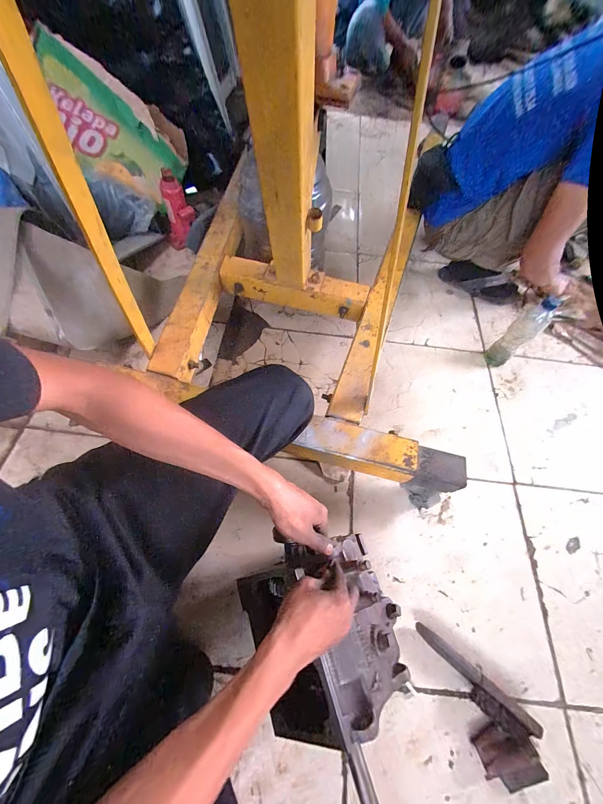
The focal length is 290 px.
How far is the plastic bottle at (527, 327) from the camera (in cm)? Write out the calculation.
Edge pixels: (488, 365), (555, 298)
Physical size ≈ 25.9 cm
Apparent size = √((555 - 488)² + (365 - 298)²) = 95 px
Depth = focal length · physical size / apparent size = 290 · 25.9 / 95 = 79.1 cm
